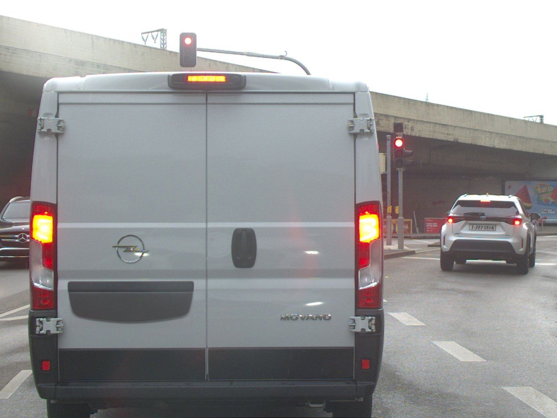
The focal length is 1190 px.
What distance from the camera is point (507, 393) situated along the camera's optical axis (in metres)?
9.51

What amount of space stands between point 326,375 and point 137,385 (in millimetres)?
1052

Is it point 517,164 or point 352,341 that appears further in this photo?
point 517,164

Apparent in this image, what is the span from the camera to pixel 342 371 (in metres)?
6.64

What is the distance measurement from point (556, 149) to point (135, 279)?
6383 cm

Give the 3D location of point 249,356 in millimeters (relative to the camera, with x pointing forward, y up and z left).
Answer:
(6674, -820, 164)

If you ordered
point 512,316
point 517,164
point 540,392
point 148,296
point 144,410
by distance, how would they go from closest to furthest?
point 148,296 < point 144,410 < point 540,392 < point 512,316 < point 517,164

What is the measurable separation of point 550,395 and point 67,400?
4.32m

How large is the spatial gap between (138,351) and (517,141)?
196 feet

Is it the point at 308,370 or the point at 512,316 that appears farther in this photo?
the point at 512,316

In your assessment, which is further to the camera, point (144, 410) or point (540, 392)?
point (540, 392)

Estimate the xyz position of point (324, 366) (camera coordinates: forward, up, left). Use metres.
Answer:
(6.66, -0.88, -0.26)

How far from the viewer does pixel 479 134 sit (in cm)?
6126

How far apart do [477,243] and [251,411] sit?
56.3 ft

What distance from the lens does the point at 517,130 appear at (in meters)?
64.4

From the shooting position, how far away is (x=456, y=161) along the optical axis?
212 feet

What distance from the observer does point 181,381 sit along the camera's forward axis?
664 centimetres

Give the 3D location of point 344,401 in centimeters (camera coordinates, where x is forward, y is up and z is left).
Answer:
(664, -106, -37)

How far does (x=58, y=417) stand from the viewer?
681 cm

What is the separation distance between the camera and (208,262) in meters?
6.67

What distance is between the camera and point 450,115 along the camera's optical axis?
59.0 metres

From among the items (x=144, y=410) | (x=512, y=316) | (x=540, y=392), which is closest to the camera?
(x=144, y=410)

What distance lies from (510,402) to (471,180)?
63981 mm
